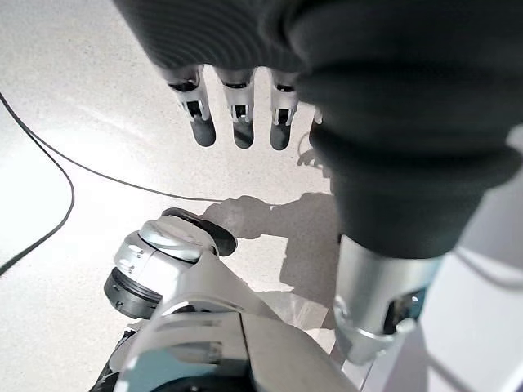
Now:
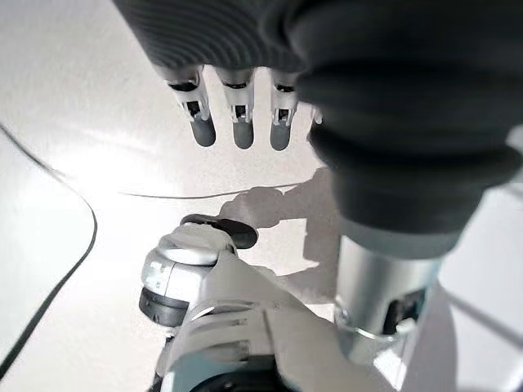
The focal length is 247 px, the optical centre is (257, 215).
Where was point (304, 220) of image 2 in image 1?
[285, 238]
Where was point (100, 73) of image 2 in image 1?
[109, 53]
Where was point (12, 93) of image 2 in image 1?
[14, 55]
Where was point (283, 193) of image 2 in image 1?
[271, 206]
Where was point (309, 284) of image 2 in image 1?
[282, 304]
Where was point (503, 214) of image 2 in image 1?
[476, 261]
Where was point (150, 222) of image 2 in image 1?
[130, 211]
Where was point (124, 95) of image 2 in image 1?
[129, 80]
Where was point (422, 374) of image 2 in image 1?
out of view
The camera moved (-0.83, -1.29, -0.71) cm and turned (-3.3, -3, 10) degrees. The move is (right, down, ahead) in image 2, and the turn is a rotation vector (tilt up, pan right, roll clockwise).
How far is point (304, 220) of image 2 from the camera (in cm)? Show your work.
In image 1: (285, 238)
Lens distortion: small
Corrected for the turn = (285, 238) rotated by (3.3, 3, -10) degrees = (300, 218)
Parallax in x = 300 - 304 = -4 px, too small to triangulate
Depth by eye ≈ 69.9 cm
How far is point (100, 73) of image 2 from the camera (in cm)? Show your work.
In image 1: (109, 53)
Lens distortion: small
Corrected for the turn = (109, 53) rotated by (3.3, 3, -10) degrees = (94, 65)
Parallax in y = 65 - 73 = -8 px, too small to triangulate
Depth by eye ≈ 57.5 cm
